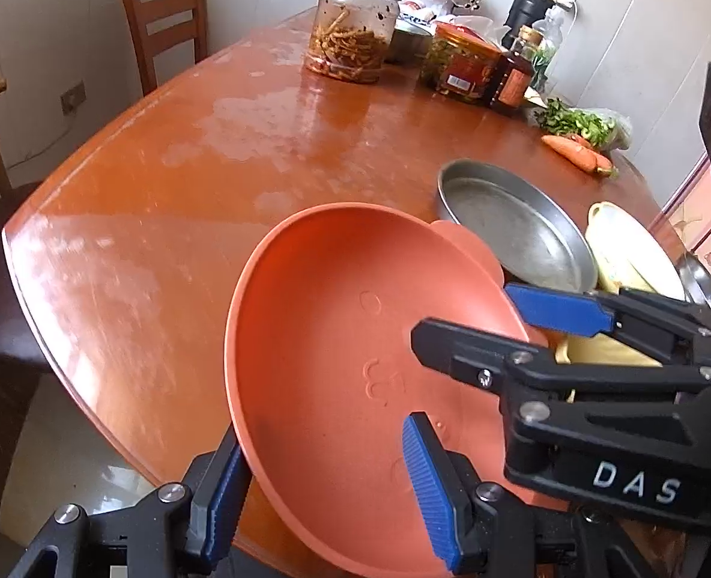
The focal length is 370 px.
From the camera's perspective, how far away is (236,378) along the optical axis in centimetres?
10.6

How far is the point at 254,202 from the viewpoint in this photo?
0.695 ft

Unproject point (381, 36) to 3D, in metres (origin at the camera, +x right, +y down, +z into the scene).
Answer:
(0.035, -0.298, 0.360)

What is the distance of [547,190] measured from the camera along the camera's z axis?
1.158 ft

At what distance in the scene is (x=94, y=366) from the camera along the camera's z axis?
12.5cm

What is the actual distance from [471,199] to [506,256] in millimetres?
58

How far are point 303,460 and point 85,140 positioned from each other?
1.338 meters

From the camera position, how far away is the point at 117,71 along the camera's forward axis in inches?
37.56

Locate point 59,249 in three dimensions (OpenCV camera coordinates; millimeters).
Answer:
(-162, -27, 155)

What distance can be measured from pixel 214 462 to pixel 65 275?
14.0 cm

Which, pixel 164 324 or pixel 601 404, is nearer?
pixel 601 404

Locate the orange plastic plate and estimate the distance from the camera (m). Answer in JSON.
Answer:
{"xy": [337, 375], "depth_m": 0.141}

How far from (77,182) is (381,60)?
0.366 meters

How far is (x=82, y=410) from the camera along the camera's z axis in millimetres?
113

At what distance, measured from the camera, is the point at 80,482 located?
0.594m

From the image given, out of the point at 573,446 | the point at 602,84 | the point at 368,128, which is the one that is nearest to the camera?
the point at 573,446

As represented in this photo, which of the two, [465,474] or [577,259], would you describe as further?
[577,259]

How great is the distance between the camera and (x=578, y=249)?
0.260 meters
